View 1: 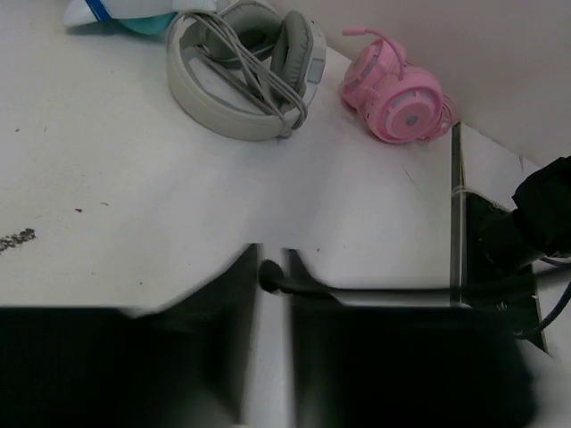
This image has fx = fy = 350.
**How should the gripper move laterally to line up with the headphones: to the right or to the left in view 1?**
right

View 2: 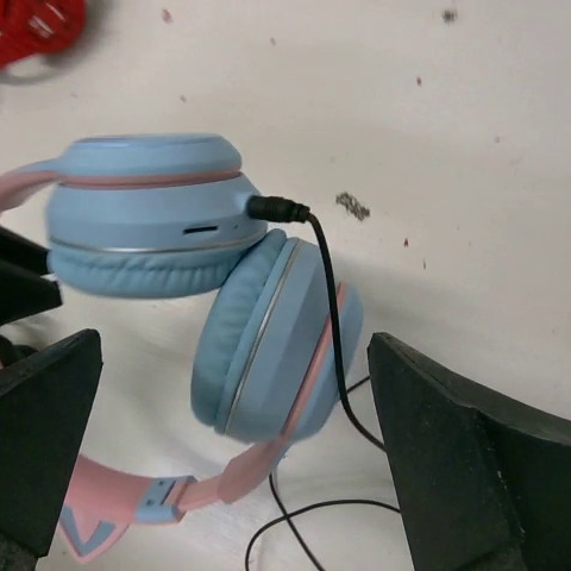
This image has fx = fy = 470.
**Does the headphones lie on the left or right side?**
left

